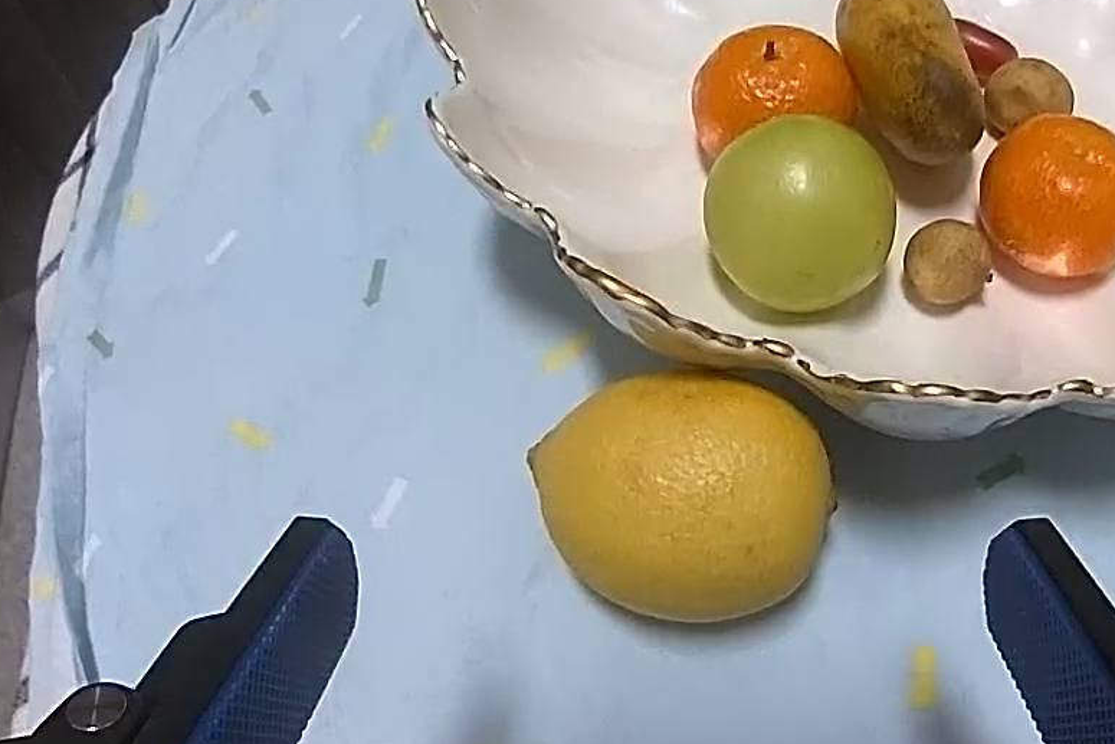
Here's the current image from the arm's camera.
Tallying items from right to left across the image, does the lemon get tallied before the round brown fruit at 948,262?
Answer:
No.
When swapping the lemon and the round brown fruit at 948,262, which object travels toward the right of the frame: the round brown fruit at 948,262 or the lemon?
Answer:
The lemon.
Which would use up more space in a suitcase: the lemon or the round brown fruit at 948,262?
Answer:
The lemon.
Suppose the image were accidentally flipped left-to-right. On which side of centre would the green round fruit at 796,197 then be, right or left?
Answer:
Left.
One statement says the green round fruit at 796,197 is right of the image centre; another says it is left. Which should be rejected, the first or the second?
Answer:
The second.
